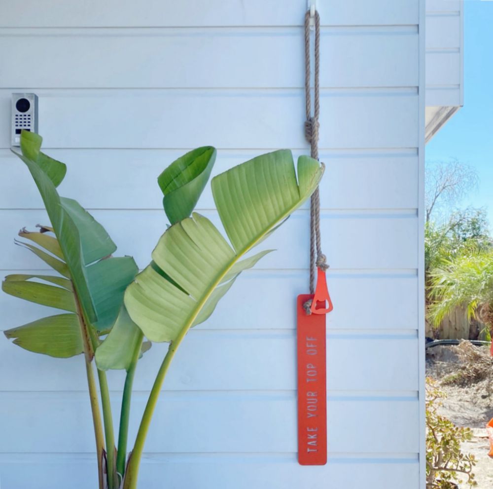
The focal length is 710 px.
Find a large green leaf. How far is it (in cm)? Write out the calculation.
Location: (210, 250)
Endpoints: (139, 326), (303, 157)
Size in pixels = sqrt((303 - 139)^2 + (326 - 157)^2) = 235 px
True size: about 49.0 cm
Depth = focal length * true size / size in pixels = 710 * 49.0 / 235 = 148.0 cm
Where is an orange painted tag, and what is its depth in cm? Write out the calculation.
Location: (311, 386)
Endpoints: (310, 294), (313, 465)
Size in pixels = sqrt((313 - 310)^2 + (465 - 294)^2) = 171 px
True size: about 44.8 cm
Depth = focal length * true size / size in pixels = 710 * 44.8 / 171 = 186.0 cm
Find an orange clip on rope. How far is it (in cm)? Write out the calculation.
Location: (321, 295)
Endpoints: (321, 269), (321, 314)
Size in pixels = 314 - 269 = 45 px
True size: about 11.4 cm
Depth = focal length * true size / size in pixels = 710 * 11.4 / 45 = 179.9 cm
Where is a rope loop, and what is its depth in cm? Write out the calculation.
Location: (313, 143)
Endpoints: (310, 313), (315, 10)
Size in pixels = sqrt((315 - 310)^2 + (313 - 10)^2) = 303 px
True size: about 79.9 cm
Depth = focal length * true size / size in pixels = 710 * 79.9 / 303 = 187.2 cm
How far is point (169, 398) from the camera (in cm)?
187.5
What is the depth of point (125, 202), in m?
1.901
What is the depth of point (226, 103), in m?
1.900
